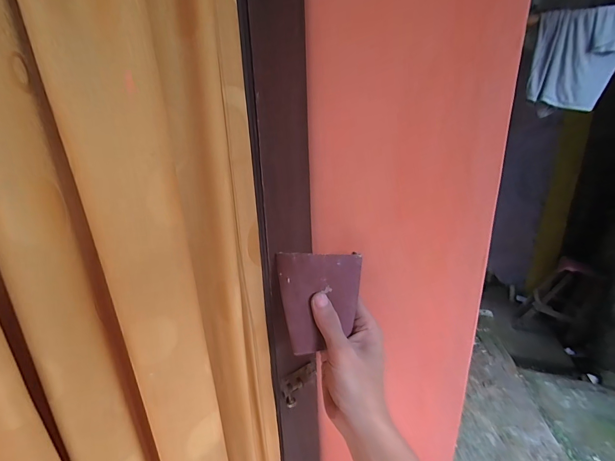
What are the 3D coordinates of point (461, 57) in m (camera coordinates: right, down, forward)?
(0.124, -0.139, 0.262)

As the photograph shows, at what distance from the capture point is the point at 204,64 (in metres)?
0.235

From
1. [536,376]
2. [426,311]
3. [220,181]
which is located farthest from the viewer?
[536,376]

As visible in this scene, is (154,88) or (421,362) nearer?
(154,88)

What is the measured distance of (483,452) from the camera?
1571mm

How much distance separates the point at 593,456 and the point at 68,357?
2207 mm

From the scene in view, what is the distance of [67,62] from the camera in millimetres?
189

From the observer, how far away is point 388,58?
0.959 feet

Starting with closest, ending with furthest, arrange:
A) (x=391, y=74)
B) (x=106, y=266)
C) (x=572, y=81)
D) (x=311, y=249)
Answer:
(x=106, y=266), (x=391, y=74), (x=311, y=249), (x=572, y=81)

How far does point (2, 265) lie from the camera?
0.192m

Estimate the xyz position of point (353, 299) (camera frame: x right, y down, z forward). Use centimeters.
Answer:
(4.8, 7.2, 34.1)

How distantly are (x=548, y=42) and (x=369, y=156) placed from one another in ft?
4.389

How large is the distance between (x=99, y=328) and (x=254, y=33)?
26.4cm

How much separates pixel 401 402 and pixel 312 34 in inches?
15.96

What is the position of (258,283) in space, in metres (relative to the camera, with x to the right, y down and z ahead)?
(-0.052, 0.055, 0.344)

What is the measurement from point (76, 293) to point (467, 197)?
32.0 centimetres

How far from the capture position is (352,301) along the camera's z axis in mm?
341

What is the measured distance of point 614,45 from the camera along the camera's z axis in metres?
1.130

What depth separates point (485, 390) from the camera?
73.64 inches

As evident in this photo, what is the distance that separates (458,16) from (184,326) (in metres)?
0.330

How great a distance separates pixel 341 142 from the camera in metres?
0.340

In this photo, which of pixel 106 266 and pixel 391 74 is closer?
pixel 106 266

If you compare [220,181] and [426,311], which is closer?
[220,181]
